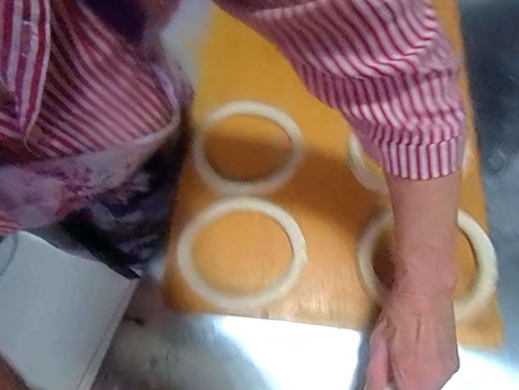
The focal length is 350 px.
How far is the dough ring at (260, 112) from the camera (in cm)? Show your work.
Endpoints: (191, 148), (303, 148)
Real size ≈ 17.0 cm
Size in the image = 303 - 191 = 112 px
Depth = focal length × real size / size in the image = 350 × 17.0 / 112 = 53.1 cm
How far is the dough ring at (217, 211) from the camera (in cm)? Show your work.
Endpoints: (175, 255), (306, 255)
Real size ≈ 17.6 cm
Size in the image = 306 - 175 = 131 px
Depth = focal length × real size / size in the image = 350 × 17.6 / 131 = 47.0 cm
